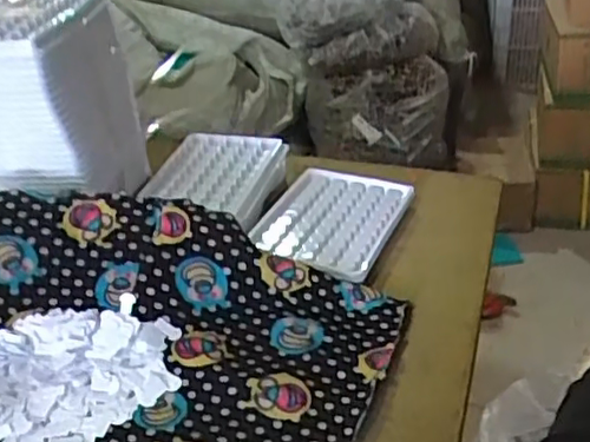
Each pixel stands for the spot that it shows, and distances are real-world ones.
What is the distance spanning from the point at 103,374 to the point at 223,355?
6.9 cm

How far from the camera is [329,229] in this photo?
54.0cm

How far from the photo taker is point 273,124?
1822mm

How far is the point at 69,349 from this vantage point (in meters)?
0.428

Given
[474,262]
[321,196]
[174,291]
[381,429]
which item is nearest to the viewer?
[381,429]

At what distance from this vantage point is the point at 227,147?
2.018 feet

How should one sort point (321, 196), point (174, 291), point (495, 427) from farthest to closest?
point (495, 427) → point (321, 196) → point (174, 291)

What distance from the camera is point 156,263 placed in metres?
0.454

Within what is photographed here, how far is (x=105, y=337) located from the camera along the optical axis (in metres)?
0.433

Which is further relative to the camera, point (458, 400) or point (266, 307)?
point (266, 307)

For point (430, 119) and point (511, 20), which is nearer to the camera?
point (430, 119)

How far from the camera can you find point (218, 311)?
45.0 cm

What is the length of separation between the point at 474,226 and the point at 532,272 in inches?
48.43

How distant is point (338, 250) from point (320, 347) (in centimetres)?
10.5

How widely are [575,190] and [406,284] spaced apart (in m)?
1.469

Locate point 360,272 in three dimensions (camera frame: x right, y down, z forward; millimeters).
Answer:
(45, 36, 492)

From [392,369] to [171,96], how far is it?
1.357m

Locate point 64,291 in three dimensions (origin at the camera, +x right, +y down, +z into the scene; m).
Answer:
(-0.142, 0.044, 0.451)

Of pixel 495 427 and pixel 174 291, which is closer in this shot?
pixel 174 291

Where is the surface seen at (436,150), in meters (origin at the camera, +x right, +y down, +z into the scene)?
(0.355, -0.178, 1.786)

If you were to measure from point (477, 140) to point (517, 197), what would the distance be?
0.291 metres

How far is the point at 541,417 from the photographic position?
1.005 metres

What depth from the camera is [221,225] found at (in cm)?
46.6
